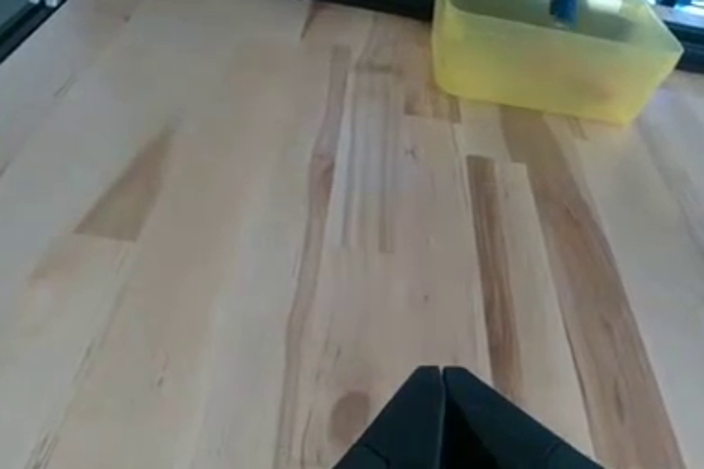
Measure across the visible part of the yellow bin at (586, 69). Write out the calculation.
True span ≈ 18.3 cm
Edge pixels: (435, 20), (670, 70)
Apparent span = √((670 − 435)² + (70 − 20)²) = 240 px
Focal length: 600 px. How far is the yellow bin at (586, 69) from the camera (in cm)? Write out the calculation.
Distance from the camera = focal length × true span / apparent span = 600 × 18.3 / 240 = 45.8 cm
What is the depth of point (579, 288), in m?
0.339
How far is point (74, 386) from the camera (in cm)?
24.1
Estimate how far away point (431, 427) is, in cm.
7.9
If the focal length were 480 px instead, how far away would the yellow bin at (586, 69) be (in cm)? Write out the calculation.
Distance from the camera = focal length × true span / apparent span = 480 × 18.3 / 240 = 36.6 cm
